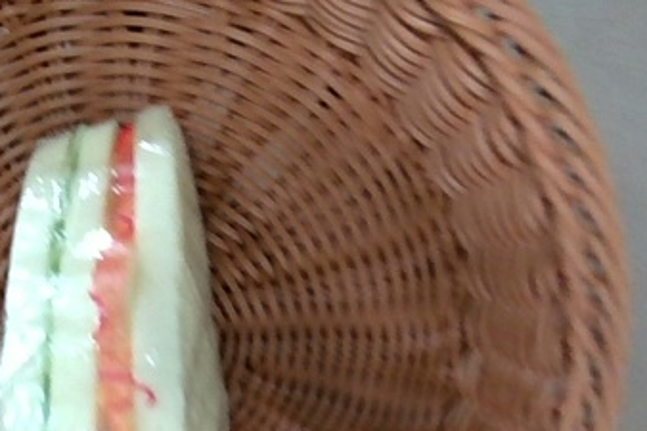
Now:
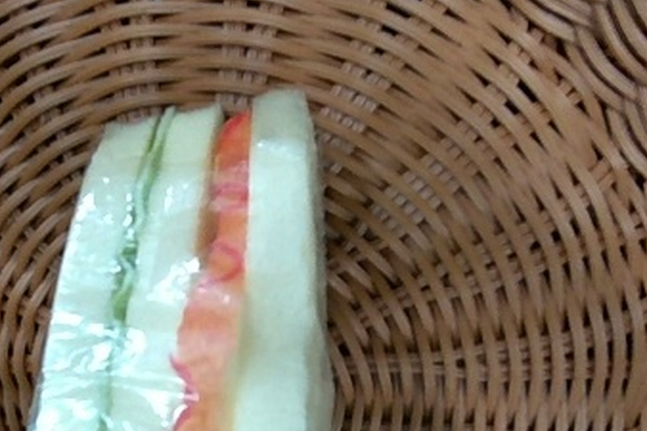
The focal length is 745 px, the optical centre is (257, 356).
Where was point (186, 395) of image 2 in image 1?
[100, 314]
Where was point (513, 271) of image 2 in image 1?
[340, 219]
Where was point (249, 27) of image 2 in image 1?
[133, 62]
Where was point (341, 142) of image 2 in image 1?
[206, 138]
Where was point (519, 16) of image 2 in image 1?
[321, 39]
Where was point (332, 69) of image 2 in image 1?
[194, 87]
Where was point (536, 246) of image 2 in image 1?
[353, 200]
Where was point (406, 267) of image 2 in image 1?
[262, 223]
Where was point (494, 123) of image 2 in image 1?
[312, 116]
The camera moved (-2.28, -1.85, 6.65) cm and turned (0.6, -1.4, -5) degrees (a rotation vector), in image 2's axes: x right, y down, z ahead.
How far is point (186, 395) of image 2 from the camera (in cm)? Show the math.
Same point in image 1: (100, 314)
Lens distortion: small
Without the rotation = (100, 314) rotated by (-0.6, 1.4, 5) degrees = (123, 309)
Disparity in y = 309 - 395 = -86 px
Pixels from centre = 309 - 356 = -47 px
Depth = (focal length * move down - pixels from centre * move ahead) / disparity = (745 * (-1.85) - (-47) * 6.65) / (-86) = (-1378.25 - (-312.55)) / (-86) = -1065.7 / (-86) = 12.4 cm
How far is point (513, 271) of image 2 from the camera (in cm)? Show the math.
Same point in image 1: (340, 219)
Lens distortion: small
Without the rotation = (340, 219) rotated by (-0.6, 1.4, 5) degrees = (370, 235)
Disparity in x = 370 - 513 = -143 px
Pixels from centre = 370 - 257 = 113 px
Depth = (focal length * move right - pixels from centre * move ahead) / disparity = (745 * (-2.28) - 113 * 6.65) / (-143) = (-1698.6 - 751.45) / (-143) = -2450.05 / (-143) = 17.1 cm
